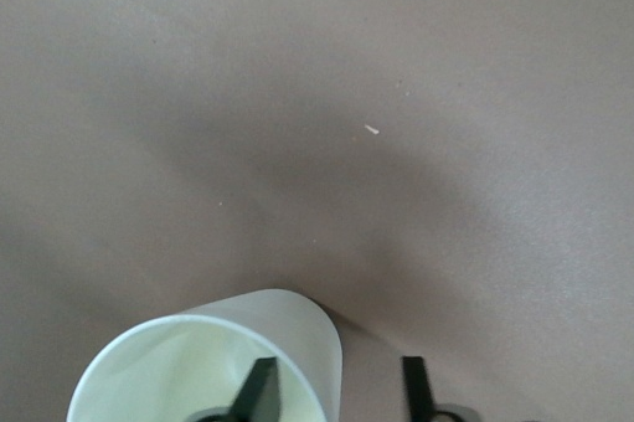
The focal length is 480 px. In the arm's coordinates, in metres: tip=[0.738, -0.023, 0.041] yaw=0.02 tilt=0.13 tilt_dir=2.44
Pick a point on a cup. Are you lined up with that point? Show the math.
Cup: at (181, 365)
Where the gripper would land: (338, 381)
Gap right in the image ≈ -0.061 m
Gap up in the image ≈ 0.000 m
Image right, in the arm's axes = (cos(yaw), sin(yaw)) = (cos(0.02), sin(0.02)) = (1.000, 0.020)
Image up, in the arm's axes = (-sin(yaw), cos(yaw)) = (-0.020, 1.000)
Move = gap right × image right + gap up × image up = -0.061 × (1.000, 0.020) + 0.000 × (-0.020, 1.000) = (-0.061, -0.001) m
Target = tip + move = (0.738, -0.023) + (-0.061, -0.001) = (0.677, -0.024) m
Distance to move = √((-0.061)² + (-0.001)²) = 0.061 m
Lined up (within 0.02 m)? 0.061 ≥ 0.02, so no
